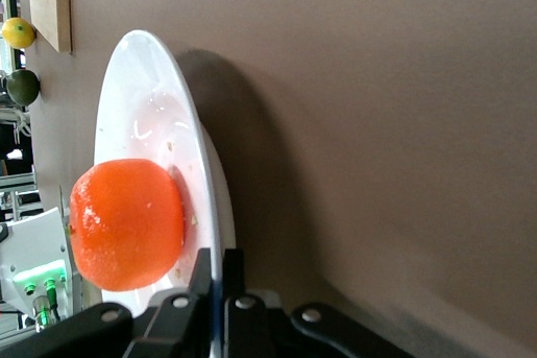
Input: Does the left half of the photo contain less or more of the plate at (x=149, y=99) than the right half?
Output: more
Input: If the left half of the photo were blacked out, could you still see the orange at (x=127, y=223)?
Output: no
